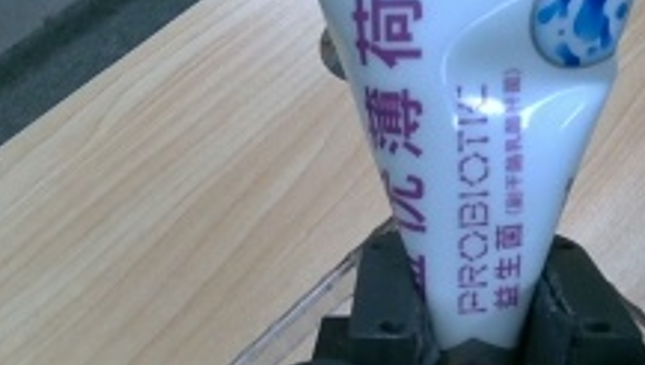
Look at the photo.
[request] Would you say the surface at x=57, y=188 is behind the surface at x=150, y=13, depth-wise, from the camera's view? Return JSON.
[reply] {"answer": false}
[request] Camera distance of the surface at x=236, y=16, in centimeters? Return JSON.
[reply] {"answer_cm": 31.8}
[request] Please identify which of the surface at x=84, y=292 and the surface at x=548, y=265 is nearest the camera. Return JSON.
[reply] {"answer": "surface at x=548, y=265"}
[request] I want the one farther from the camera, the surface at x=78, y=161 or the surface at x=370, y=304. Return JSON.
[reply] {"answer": "surface at x=78, y=161"}
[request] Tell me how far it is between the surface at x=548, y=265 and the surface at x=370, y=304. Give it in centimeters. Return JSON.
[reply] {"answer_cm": 2.7}
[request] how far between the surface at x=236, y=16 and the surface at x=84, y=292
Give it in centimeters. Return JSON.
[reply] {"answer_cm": 14.5}
